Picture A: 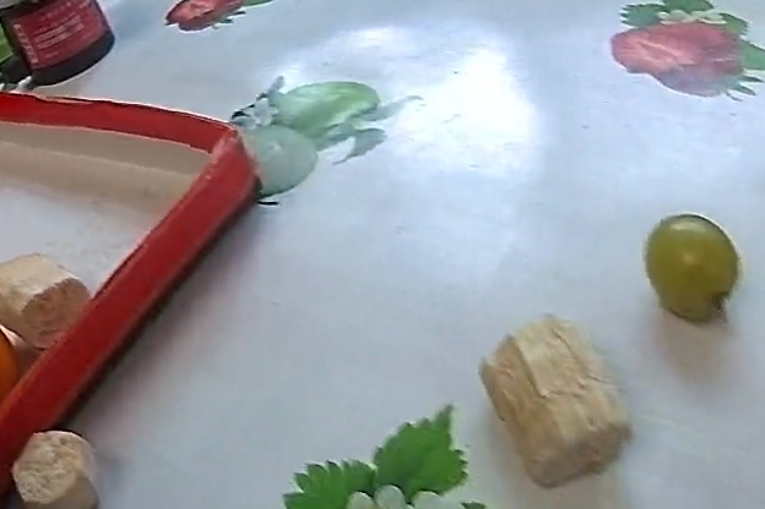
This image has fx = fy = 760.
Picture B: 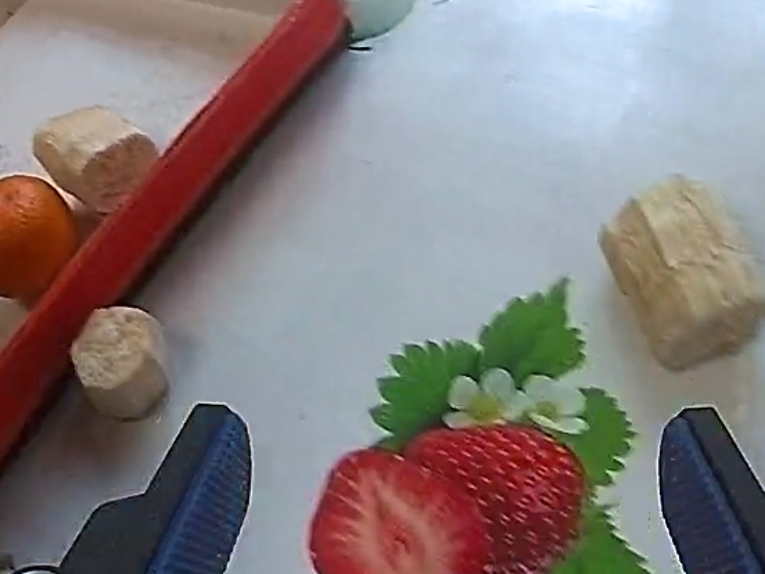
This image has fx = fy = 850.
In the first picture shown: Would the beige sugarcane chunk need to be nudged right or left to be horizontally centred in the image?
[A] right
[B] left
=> B
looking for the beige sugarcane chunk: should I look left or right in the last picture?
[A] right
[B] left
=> A
